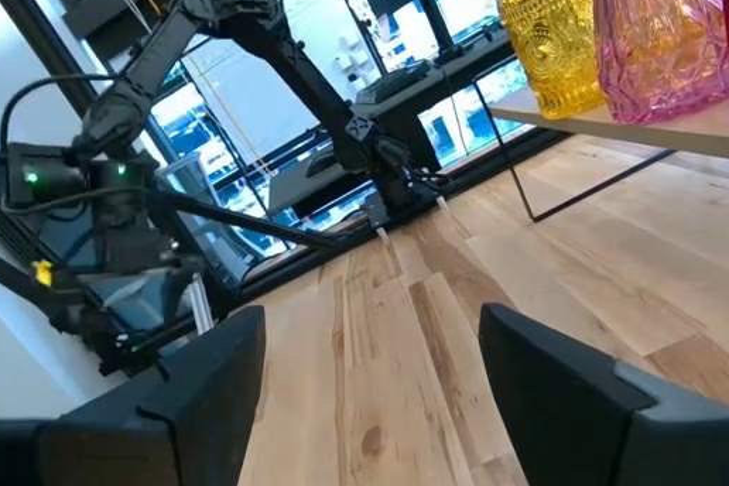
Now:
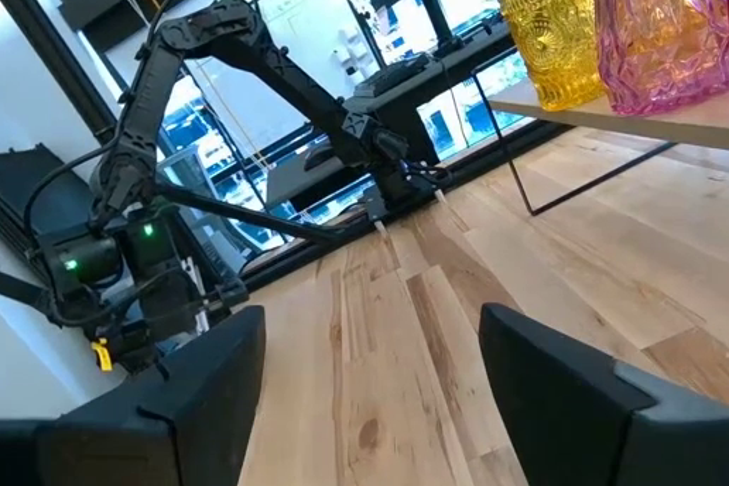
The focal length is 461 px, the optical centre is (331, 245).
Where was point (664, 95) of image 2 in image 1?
[664, 103]
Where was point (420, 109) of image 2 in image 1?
[421, 116]
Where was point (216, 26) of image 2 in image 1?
moved
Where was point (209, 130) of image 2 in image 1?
[211, 137]
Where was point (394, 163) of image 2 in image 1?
[396, 169]
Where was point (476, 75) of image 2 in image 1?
[477, 82]
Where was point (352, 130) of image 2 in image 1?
[355, 133]
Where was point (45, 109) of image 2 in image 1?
[49, 116]
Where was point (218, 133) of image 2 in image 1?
[220, 140]
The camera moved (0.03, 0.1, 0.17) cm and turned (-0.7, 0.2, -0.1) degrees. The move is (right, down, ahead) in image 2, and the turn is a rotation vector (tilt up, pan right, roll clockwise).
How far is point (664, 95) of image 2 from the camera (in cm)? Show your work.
In image 1: (664, 103)
Lens distortion: small
Corrected for the turn = (664, 103) rotated by (0.7, -0.2, 0.1) degrees = (663, 98)
Shift in y = 98 - 95 = 3 px, too small to triangulate
Depth: about 23.2 cm
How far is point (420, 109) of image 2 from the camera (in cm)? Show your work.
In image 1: (421, 116)
Lens distortion: small
Corrected for the turn = (421, 116) rotated by (0.7, -0.2, 0.1) degrees = (420, 110)
Shift in y = 110 - 109 = 1 px, too small to triangulate
Depth: about 111.7 cm
